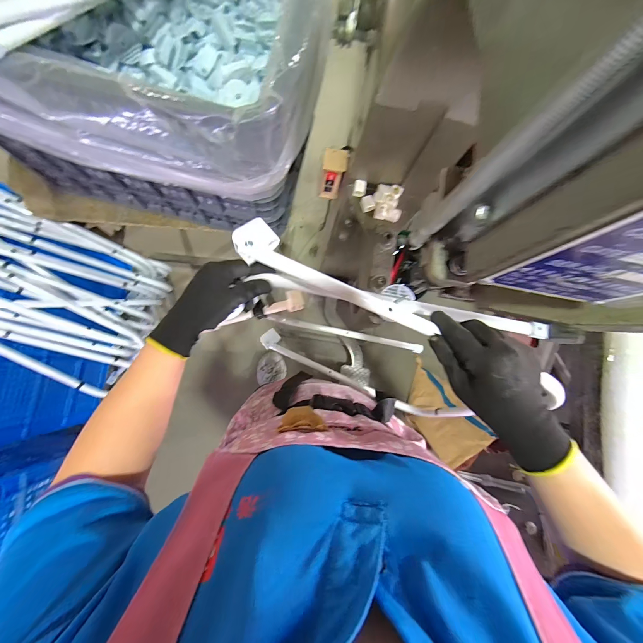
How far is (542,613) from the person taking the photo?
16.1 centimetres

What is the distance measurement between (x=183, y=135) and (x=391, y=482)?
0.469 m

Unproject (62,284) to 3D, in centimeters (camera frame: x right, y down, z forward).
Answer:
(-66.7, -9.5, 74.4)

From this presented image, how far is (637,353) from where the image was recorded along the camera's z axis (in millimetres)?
588

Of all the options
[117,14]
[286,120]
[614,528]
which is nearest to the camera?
[614,528]

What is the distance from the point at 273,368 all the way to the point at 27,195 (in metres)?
0.915

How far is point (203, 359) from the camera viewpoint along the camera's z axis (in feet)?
4.357

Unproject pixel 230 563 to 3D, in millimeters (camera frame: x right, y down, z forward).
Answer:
(-49, 129, 154)

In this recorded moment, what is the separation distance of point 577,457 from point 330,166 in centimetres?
57.7

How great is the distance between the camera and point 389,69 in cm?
35.0

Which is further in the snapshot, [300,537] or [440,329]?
[440,329]

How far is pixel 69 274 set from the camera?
0.784 metres

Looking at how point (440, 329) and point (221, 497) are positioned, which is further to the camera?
point (440, 329)

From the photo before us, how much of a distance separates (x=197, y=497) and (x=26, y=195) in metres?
0.947

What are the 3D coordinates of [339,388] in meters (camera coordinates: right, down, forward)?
(0.029, 0.110, 0.477)

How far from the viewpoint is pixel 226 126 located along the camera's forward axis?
14.47 inches

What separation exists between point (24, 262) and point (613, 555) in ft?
3.736

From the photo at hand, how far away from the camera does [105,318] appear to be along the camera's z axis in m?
0.794

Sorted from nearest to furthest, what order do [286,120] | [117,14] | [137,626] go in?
[137,626], [286,120], [117,14]

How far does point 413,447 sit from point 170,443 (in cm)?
131.9

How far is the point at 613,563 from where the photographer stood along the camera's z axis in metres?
0.253

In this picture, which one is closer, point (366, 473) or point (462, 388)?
point (366, 473)

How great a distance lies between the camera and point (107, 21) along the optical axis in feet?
1.613
